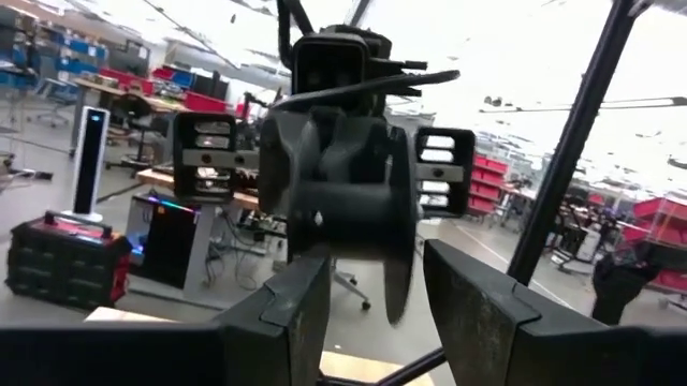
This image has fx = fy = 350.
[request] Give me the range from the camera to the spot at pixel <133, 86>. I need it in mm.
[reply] about 4660 millimetres
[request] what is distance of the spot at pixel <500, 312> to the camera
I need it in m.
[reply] about 0.063 metres
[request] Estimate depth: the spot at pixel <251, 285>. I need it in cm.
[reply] about 268.2 centimetres
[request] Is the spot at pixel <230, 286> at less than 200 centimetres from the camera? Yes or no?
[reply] no
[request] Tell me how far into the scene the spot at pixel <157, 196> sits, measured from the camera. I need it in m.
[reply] about 2.382 metres
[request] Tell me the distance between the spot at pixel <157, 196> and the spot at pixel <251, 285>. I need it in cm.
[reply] about 94.6 centimetres
